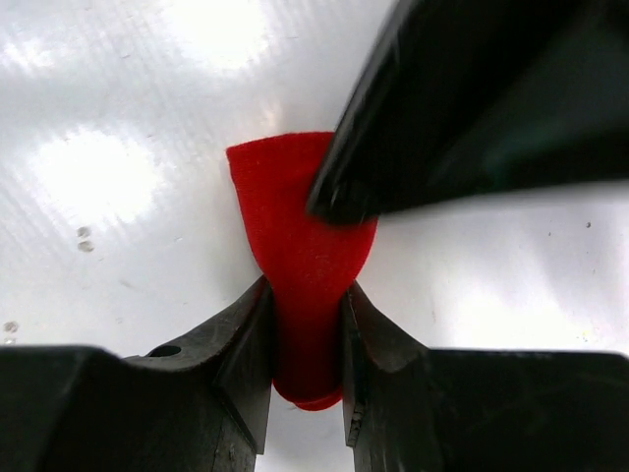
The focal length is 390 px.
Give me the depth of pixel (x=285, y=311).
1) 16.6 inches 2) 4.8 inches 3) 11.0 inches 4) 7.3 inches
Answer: 2) 4.8 inches
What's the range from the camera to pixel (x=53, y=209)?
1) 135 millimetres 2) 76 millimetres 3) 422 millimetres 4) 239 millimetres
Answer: 1) 135 millimetres
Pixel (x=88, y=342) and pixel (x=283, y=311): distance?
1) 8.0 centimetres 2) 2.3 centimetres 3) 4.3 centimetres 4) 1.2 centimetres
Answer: 1) 8.0 centimetres
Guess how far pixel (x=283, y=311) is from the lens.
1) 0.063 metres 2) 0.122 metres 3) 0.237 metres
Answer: 2) 0.122 metres
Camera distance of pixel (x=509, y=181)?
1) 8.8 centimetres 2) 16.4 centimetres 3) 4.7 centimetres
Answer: 1) 8.8 centimetres
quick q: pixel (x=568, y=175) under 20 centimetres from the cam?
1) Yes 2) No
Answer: 1) Yes
